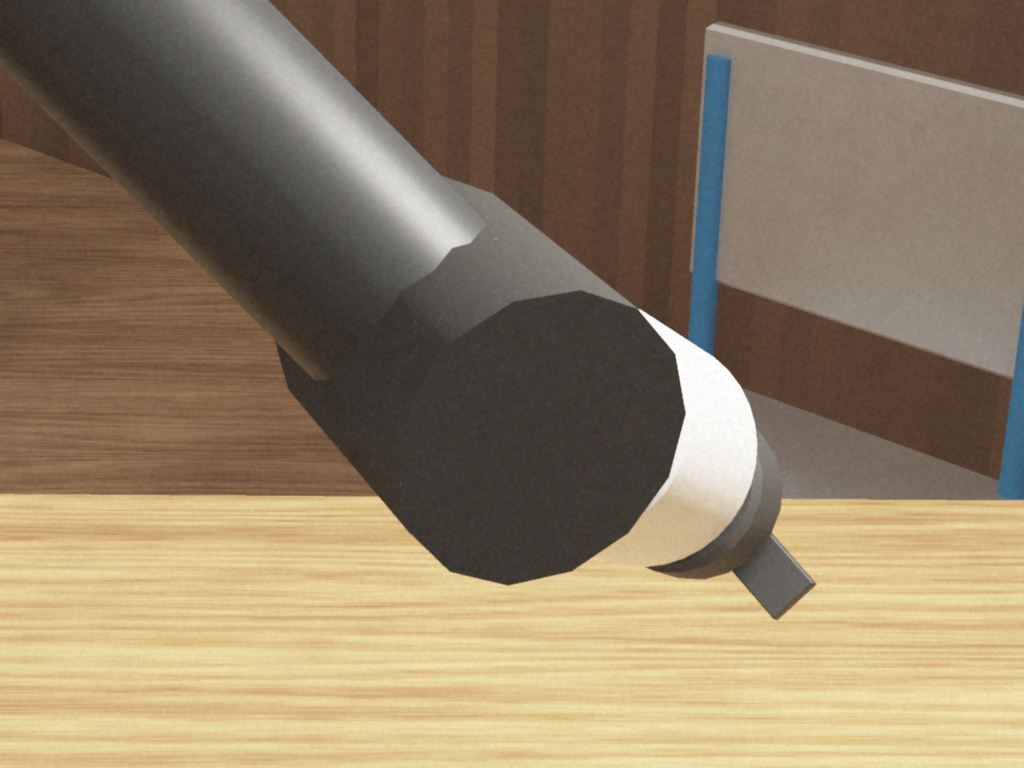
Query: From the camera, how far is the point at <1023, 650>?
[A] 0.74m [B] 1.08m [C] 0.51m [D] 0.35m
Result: B
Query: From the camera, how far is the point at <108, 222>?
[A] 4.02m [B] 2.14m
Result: A
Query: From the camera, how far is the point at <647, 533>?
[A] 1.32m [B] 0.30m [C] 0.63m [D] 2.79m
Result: C
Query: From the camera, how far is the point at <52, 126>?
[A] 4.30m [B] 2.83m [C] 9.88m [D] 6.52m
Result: A
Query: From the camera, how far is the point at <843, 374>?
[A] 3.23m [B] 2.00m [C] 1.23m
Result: A
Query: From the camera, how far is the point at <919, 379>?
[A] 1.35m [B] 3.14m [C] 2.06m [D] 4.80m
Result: B
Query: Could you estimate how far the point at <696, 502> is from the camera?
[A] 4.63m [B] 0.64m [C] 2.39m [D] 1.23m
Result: B
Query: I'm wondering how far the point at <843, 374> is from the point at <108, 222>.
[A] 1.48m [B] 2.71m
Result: A
